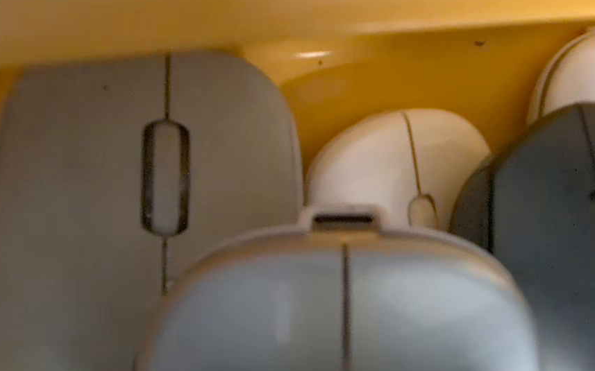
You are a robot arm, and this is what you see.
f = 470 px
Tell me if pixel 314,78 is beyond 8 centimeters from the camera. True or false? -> True.
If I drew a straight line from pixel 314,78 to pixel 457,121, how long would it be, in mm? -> 36 millimeters.
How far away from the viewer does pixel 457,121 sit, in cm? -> 11.3 centimeters.
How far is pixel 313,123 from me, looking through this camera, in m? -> 0.117 meters.
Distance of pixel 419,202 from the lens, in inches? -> 4.2 inches.
